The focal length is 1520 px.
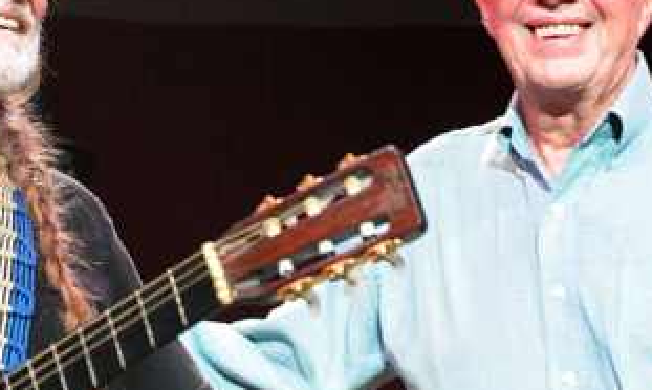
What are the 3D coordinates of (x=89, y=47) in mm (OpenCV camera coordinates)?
(-780, -487, 4955)

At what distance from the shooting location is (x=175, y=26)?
196 inches

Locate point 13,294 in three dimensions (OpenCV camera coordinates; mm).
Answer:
(-573, 183, 2758)

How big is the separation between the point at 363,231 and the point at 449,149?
0.81 metres

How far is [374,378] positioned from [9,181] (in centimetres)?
79

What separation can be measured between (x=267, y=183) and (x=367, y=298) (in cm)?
214

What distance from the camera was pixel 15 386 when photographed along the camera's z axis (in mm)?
2348

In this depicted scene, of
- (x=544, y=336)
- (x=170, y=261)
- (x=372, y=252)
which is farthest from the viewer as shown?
(x=170, y=261)

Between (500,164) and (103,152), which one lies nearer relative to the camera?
(500,164)

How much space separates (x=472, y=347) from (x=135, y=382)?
67cm

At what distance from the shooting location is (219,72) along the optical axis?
4.95 metres

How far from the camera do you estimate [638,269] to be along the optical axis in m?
2.54

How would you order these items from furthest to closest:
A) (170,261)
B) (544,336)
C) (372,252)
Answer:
(170,261) → (544,336) → (372,252)

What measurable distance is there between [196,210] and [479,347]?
95.5 inches

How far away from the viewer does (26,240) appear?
282cm

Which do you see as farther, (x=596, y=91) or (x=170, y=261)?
(x=170, y=261)

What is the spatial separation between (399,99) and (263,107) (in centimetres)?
44

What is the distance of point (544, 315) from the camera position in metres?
2.58

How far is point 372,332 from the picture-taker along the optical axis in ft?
9.21

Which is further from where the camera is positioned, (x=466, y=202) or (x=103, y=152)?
(x=103, y=152)

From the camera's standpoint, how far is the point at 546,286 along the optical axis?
8.49 feet

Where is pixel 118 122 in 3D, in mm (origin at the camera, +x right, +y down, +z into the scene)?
(-675, -235, 4907)

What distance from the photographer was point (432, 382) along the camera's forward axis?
262 cm
